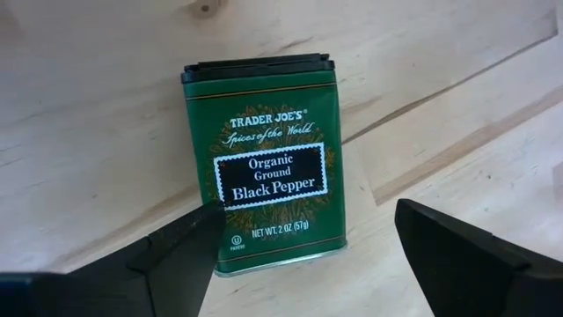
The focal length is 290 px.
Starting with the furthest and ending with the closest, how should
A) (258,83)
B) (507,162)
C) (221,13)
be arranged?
1. (507,162)
2. (221,13)
3. (258,83)

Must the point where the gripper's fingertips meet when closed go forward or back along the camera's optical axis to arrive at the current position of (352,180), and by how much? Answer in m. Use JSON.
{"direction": "forward", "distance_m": 0.040}

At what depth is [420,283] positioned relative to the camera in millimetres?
91

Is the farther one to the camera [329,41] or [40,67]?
[329,41]

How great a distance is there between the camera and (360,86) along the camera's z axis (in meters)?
0.14

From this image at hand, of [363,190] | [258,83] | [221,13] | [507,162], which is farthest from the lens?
[507,162]

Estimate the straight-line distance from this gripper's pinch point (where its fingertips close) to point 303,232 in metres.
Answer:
0.01

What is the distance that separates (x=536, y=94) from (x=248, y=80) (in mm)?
182

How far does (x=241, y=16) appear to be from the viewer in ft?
0.39

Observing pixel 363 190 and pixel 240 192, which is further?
pixel 363 190

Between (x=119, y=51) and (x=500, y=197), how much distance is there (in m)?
0.23

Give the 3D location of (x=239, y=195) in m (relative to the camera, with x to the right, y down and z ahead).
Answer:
(-0.016, 0.012, 0.103)

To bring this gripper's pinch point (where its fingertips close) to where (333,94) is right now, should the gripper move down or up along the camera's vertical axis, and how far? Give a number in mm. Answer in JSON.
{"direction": "up", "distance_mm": 44}

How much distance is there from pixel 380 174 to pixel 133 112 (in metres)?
0.12

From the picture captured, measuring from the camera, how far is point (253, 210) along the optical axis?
0.11 meters

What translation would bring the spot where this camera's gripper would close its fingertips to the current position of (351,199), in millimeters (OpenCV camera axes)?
(26, 1, 42)

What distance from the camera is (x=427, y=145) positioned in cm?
15.8

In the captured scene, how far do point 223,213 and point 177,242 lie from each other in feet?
0.10

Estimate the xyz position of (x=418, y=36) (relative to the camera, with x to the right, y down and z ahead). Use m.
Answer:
(0.068, -0.063, 0.143)

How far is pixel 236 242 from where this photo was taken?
0.11m

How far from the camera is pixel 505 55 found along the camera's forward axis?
0.16 m

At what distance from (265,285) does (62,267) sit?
0.09 m

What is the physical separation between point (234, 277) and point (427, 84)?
14.2 centimetres

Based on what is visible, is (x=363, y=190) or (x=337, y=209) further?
(x=363, y=190)

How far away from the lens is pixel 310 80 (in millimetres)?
102

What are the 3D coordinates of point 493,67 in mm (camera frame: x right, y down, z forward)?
(119, -53, 159)

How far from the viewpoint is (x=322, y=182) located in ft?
0.36
